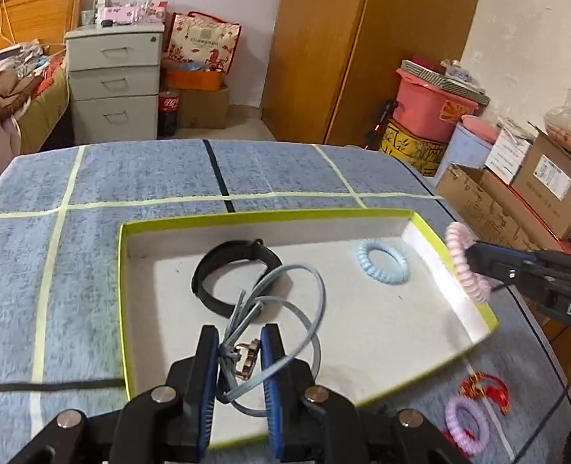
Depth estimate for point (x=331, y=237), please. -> Approximately 28.0 cm.
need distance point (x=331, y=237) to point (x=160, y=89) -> The distance is about 135.7 cm.
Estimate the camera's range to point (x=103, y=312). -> It's roughly 17.1 cm from the lens.
